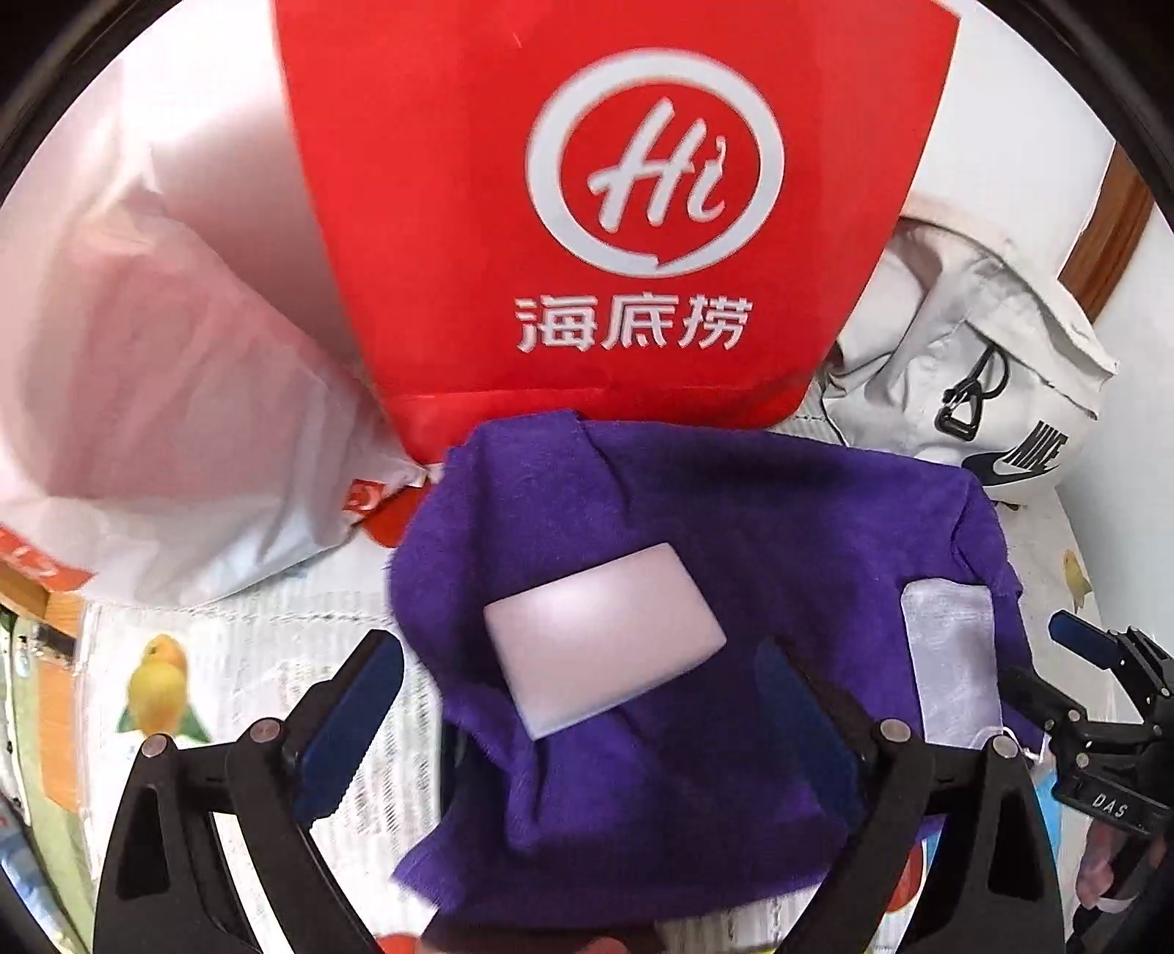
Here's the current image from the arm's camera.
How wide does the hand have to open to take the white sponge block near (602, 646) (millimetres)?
Around 52 millimetres.
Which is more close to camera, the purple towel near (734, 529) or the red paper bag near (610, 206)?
The red paper bag.
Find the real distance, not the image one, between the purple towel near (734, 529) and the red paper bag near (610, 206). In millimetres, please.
Around 163 millimetres.
